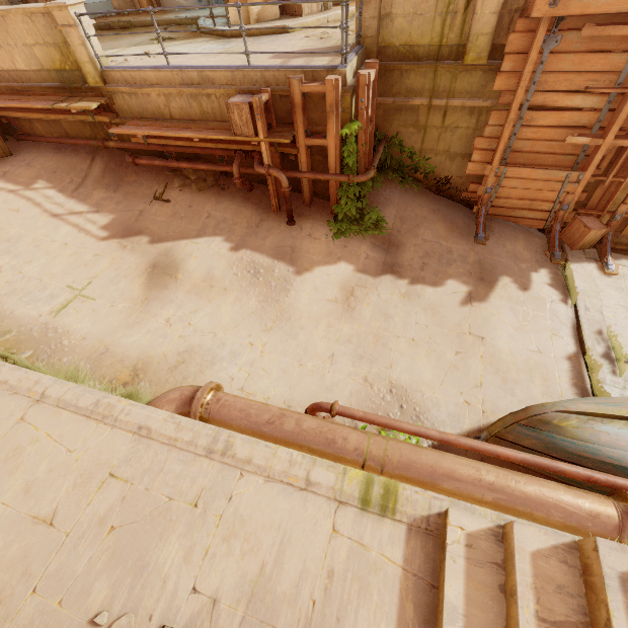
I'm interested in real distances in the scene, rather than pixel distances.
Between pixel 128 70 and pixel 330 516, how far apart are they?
9961 mm

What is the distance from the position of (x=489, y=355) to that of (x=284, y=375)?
404 centimetres

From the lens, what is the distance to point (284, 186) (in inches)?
295

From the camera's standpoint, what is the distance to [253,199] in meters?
8.60

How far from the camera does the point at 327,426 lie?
4.50 m

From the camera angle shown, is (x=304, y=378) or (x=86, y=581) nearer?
(x=86, y=581)

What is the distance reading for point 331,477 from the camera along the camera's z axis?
11.2 ft

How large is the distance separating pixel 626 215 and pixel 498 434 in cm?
730

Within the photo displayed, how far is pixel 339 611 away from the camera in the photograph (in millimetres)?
2747

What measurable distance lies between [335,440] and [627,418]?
4075mm

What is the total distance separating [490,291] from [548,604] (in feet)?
19.8

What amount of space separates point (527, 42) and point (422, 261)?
4642 millimetres

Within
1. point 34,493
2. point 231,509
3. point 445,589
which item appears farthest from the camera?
point 34,493

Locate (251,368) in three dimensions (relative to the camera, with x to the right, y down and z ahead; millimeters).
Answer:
(-1193, 1042, 6209)

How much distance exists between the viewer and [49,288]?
23.2ft

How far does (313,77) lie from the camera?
21.7ft

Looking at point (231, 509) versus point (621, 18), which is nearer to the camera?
point (231, 509)

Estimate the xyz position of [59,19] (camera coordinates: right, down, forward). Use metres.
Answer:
(-5.58, -6.44, 7.17)

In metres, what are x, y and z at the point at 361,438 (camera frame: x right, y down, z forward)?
(0.64, 1.67, 4.35)

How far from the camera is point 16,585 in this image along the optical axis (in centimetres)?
302

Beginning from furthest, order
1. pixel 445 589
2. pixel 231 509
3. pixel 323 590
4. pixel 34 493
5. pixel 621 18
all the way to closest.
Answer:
pixel 621 18, pixel 34 493, pixel 231 509, pixel 323 590, pixel 445 589

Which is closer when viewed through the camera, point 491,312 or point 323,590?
point 323,590

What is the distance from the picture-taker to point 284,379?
611 cm
